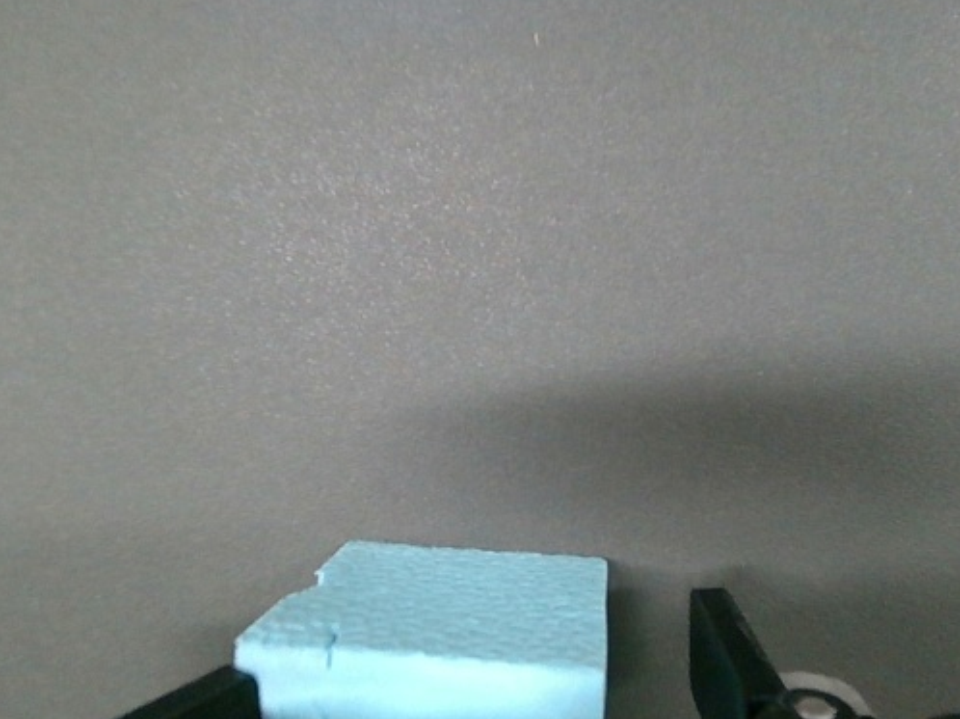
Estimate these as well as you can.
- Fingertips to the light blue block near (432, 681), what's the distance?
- 4.7 centimetres
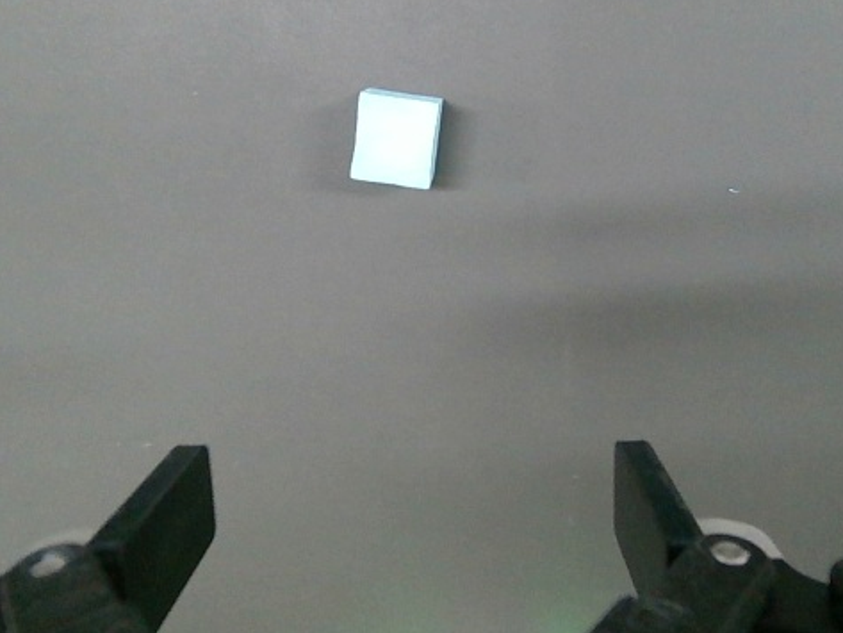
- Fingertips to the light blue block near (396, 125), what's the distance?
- 35.6 centimetres
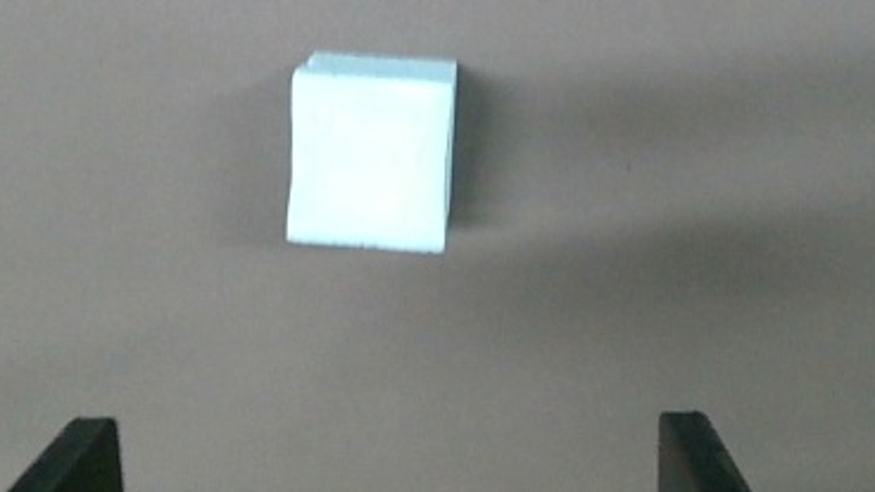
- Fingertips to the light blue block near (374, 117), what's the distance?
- 17.5 centimetres
